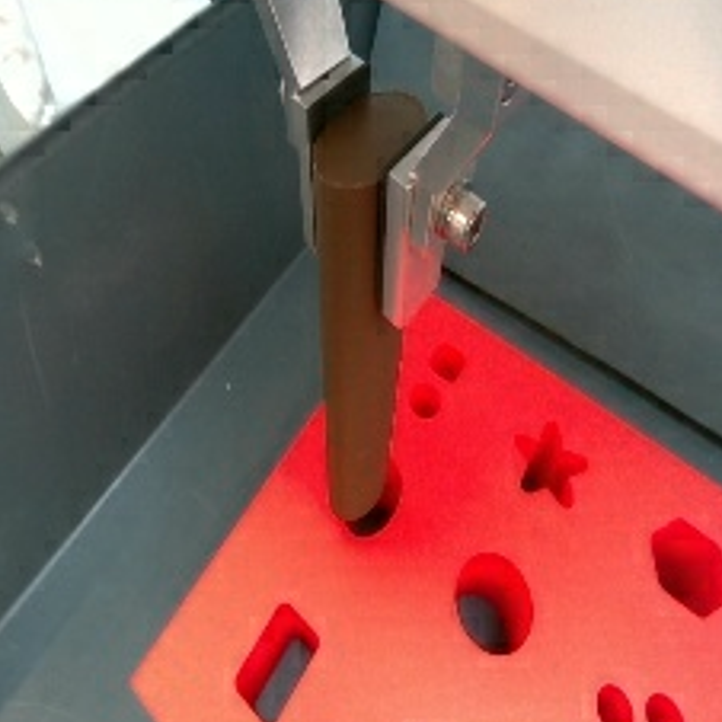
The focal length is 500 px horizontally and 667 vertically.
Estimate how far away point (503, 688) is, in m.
0.21
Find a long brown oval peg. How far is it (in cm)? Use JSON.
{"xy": [359, 148], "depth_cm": 11.6}
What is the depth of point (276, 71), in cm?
34.4
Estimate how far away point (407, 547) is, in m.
0.24
